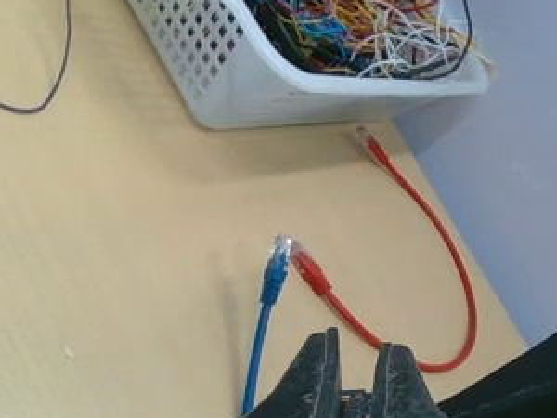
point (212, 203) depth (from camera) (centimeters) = 50.5
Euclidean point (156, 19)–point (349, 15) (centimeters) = 16.3
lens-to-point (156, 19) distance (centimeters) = 53.6
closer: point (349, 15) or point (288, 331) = point (288, 331)
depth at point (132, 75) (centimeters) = 52.4
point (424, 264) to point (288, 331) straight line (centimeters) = 20.9
